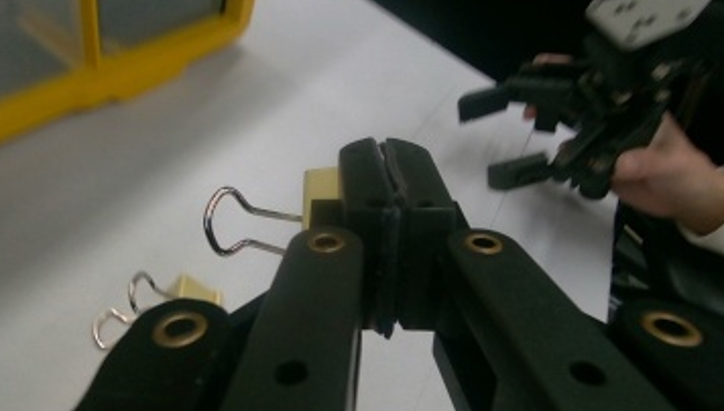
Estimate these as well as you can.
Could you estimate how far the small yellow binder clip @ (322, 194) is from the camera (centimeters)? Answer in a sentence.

In camera coordinates, the small yellow binder clip @ (322, 194) has a depth of 10.9 cm.

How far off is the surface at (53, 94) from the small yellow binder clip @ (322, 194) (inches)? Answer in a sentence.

In the real scene, the small yellow binder clip @ (322, 194) and the surface at (53, 94) are separated by 8.5 in, point to point.

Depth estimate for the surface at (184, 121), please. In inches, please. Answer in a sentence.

The range from the camera to the surface at (184, 121) is 11.6 in.

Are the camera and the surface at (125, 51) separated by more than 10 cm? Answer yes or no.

yes

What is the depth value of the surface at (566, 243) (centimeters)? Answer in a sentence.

The depth of the surface at (566, 243) is 37.8 cm.

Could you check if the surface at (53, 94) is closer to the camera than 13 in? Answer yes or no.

yes

